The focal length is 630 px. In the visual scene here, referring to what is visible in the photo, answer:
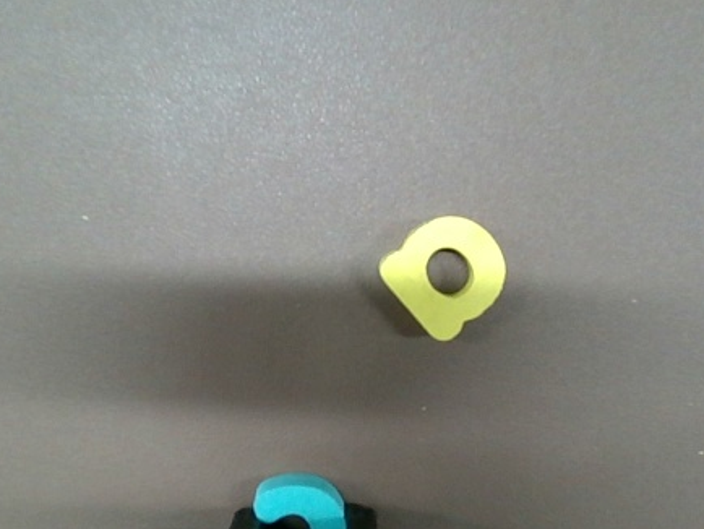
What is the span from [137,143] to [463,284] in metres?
0.083

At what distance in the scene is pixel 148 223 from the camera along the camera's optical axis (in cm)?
14.6

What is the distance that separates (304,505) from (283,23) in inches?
4.40

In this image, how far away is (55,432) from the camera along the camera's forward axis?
0.148m

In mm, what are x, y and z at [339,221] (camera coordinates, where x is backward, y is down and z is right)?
(-149, -10, -3)

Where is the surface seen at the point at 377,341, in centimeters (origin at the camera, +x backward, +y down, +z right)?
(-15.2, 1.9, 0.6)

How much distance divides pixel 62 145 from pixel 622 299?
0.137 metres

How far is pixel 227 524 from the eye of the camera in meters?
0.153

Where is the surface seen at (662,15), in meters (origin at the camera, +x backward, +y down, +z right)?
(-0.150, -0.057, 0.072)

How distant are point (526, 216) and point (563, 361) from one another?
0.121 ft

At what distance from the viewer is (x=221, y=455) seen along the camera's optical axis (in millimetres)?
151

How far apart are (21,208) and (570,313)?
0.132 meters

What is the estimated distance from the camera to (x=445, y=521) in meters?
0.156

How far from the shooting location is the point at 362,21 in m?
0.146

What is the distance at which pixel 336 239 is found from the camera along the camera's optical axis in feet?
0.489

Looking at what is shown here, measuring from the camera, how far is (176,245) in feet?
0.482

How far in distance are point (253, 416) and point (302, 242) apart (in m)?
0.044

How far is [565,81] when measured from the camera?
0.491ft
